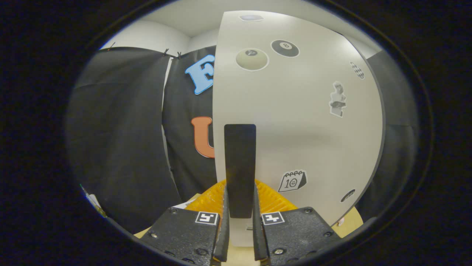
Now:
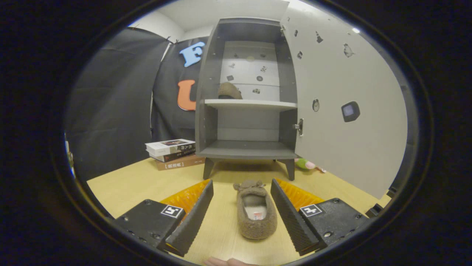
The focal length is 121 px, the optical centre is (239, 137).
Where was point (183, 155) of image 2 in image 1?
hidden
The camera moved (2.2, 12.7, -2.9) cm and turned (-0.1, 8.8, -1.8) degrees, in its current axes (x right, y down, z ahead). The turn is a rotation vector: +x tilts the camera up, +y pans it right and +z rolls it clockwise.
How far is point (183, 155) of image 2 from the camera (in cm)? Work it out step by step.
Same point in image 1: hidden, so can't triangulate
Depth ≈ 17.1 cm
